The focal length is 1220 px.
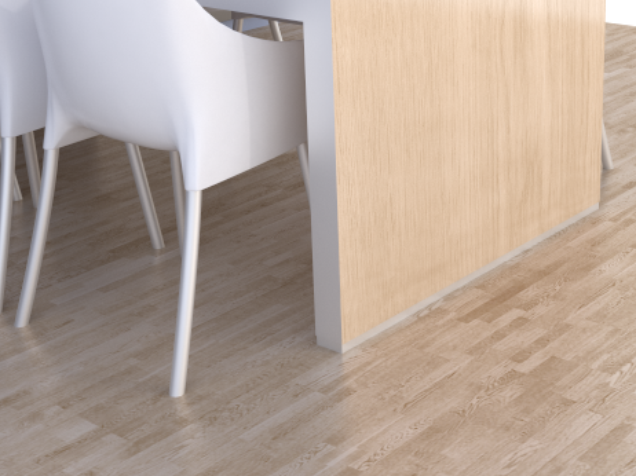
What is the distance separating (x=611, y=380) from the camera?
226cm

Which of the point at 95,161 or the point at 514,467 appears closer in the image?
the point at 514,467

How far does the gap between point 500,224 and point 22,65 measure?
1.10 metres

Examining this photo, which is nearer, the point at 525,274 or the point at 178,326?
the point at 178,326

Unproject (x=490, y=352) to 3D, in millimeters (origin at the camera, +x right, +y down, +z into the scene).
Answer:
(336, 222, 2386)

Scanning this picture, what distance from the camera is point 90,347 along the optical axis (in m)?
2.49

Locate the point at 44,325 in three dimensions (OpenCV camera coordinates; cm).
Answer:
(-56, 18, 259)

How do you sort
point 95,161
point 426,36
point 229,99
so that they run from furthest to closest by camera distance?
point 95,161 → point 426,36 → point 229,99

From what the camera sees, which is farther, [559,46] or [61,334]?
[559,46]

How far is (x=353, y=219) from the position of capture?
7.68ft

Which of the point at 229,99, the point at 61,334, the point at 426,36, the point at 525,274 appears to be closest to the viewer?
the point at 229,99

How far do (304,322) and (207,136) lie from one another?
514 mm

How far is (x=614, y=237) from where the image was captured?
2908 millimetres

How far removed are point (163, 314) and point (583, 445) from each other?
0.96 metres

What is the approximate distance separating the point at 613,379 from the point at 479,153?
60 centimetres

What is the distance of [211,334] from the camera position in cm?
251

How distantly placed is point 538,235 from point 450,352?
61cm

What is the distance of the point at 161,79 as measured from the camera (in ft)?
7.15

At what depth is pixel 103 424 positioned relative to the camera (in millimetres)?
2201

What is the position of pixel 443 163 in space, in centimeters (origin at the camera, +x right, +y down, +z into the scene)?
(26, -16, 253)

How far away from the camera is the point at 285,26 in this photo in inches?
210

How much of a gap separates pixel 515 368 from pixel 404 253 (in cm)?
34

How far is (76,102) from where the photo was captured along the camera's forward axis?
2355mm
